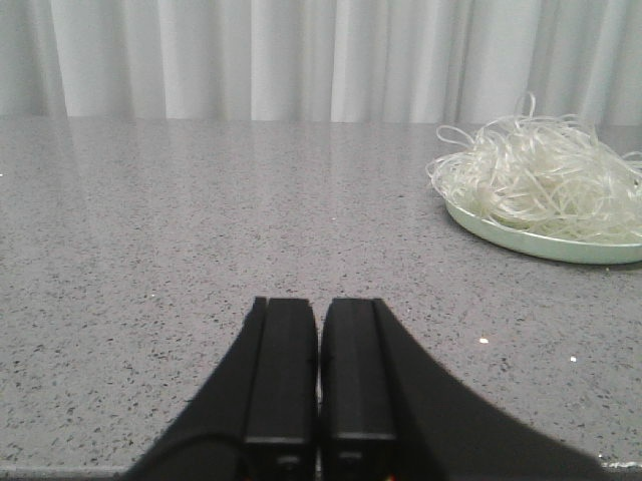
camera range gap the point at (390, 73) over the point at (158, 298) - 48 cm
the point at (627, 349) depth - 26 cm
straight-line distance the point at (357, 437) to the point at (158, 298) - 25 cm
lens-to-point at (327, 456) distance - 8 cm
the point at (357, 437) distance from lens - 7 cm
